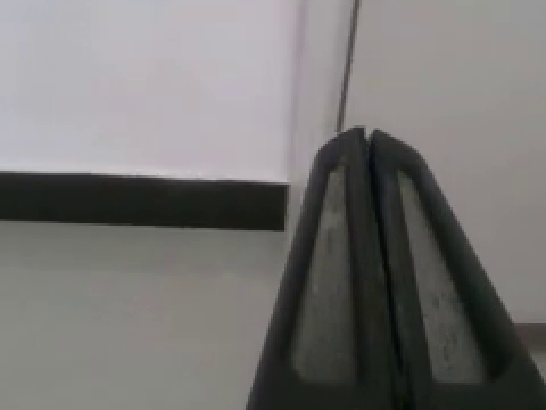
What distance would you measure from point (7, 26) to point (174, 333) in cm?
33.7

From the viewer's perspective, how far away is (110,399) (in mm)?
690

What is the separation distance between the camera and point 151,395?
2.286 feet

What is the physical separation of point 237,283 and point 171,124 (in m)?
0.181

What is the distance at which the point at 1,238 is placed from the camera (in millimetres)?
804

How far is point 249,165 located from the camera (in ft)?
2.651

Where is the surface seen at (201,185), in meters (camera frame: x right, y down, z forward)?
(-0.078, -0.022, 0.810)

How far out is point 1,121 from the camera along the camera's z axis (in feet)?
2.508

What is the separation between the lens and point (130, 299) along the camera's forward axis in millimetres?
767

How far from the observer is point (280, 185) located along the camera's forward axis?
2.666ft

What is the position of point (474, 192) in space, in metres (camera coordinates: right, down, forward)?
(0.149, -0.010, 0.542)

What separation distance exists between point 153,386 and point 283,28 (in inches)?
14.27

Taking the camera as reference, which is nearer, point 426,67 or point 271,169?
point 426,67

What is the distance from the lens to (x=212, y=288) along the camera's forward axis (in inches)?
30.76

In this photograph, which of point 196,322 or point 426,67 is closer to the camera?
point 426,67

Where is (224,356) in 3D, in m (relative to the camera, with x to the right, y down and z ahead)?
(-0.048, 0.147, 0.730)

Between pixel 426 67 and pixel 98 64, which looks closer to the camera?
pixel 426 67

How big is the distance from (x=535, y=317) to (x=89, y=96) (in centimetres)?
47.8

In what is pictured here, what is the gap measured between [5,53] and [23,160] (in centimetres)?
12.1

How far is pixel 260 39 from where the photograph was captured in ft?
2.370

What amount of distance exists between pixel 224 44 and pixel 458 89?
305mm
